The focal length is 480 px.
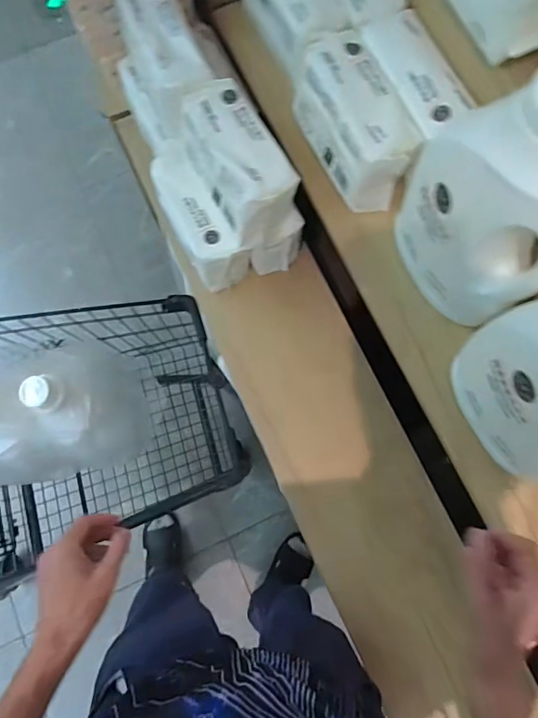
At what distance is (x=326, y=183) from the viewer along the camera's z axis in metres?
0.66

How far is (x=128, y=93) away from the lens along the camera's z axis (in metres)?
0.76

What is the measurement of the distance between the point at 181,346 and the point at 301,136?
49.6 centimetres

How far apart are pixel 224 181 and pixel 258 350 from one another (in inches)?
9.95

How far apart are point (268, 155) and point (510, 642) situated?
21.82 inches

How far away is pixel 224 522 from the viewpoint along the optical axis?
1.35 m

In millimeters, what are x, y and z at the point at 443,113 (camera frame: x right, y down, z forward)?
(203, -287, 564)

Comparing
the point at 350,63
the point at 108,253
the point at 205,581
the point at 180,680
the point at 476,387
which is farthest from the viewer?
the point at 108,253

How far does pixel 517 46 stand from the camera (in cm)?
48.7

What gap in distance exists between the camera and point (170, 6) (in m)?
0.65

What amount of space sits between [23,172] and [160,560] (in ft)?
4.50

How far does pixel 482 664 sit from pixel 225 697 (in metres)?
0.21

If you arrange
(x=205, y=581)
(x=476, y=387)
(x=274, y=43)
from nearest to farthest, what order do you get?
1. (x=476, y=387)
2. (x=274, y=43)
3. (x=205, y=581)

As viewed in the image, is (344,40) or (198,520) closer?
(344,40)

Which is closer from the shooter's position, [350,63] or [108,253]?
[350,63]

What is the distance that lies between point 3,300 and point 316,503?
50.60 inches

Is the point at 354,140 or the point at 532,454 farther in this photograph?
the point at 354,140

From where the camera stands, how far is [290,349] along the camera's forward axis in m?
0.74

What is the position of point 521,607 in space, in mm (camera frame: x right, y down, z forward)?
(206, 203, 393)

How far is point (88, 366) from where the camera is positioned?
2.735 ft

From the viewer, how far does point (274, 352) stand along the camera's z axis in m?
0.74

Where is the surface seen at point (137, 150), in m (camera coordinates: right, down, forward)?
(-0.240, -0.379, 0.877)

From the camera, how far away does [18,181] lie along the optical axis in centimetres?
167.8
